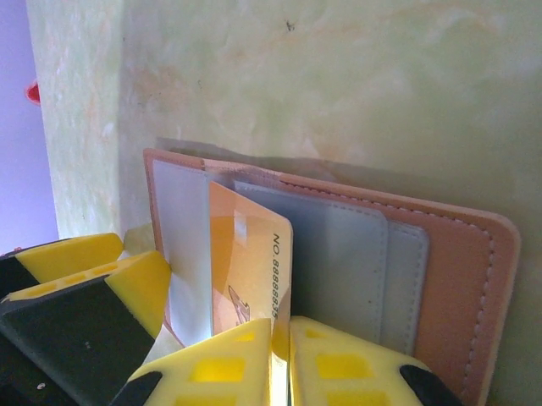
Question: how about pixel (205, 318), is it farther than 300 millimeters from the camera
Answer yes or no.
Answer: no

Question: How far does the card holder located at (453, 271) lie from the point of view of this shot (mm)?
Answer: ~67 millimeters

Question: Has pixel (439, 167) got more than 38 millimeters of space between it and the camera? Answer yes or no.
Answer: yes

Question: Estimate how far from the lens pixel (58, 299) is. In mm, please.
Answer: ~120 millimeters

Question: depth of pixel (212, 359)
In mm, please.
Answer: ~71 millimeters

